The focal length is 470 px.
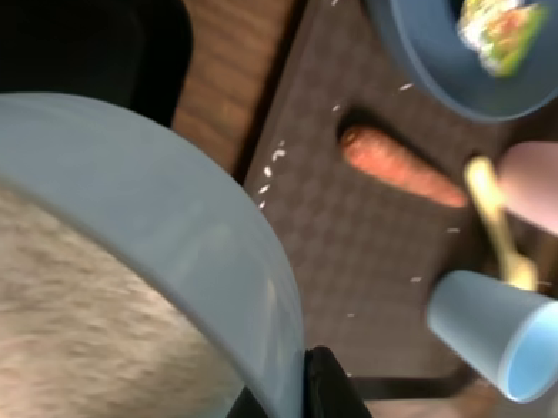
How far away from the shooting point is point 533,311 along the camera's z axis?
30.3 centimetres

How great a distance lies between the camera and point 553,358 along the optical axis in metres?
0.336

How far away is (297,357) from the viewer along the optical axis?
0.079 m

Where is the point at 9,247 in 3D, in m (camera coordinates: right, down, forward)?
(-0.058, 0.008, 0.101)

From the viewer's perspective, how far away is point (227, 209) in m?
0.082

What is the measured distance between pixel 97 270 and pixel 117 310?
1.0 centimetres

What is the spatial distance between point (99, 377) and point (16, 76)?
0.147 m

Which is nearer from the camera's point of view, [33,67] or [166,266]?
[166,266]

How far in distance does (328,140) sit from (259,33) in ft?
0.249

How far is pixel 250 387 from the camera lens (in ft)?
0.206

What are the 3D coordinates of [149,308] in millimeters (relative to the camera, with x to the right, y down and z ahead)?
(-29, 22, 105)

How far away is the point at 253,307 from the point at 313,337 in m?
0.269

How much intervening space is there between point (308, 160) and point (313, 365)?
209 millimetres

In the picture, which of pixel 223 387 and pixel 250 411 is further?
pixel 223 387

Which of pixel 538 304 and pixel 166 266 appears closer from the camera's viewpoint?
pixel 166 266

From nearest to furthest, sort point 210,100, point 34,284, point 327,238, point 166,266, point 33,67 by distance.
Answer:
point 166,266, point 34,284, point 33,67, point 210,100, point 327,238

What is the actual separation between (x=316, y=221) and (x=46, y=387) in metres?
0.203

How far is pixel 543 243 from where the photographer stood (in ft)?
1.441

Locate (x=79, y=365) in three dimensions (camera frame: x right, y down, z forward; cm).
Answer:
(-4.7, 3.7, 11.0)

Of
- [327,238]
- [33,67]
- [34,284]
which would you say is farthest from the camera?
[327,238]

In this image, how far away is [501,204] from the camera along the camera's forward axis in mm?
369

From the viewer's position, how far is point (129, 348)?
0.108 metres

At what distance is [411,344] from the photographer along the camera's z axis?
1.248 feet
